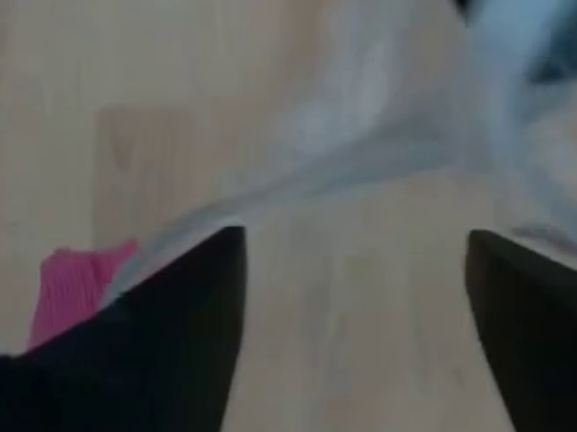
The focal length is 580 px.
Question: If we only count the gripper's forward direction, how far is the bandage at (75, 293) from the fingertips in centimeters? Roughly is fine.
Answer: 10 cm

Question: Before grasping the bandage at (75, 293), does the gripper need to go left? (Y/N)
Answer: Y

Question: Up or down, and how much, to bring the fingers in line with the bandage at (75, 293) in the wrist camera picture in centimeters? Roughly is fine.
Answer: Down by 8 cm

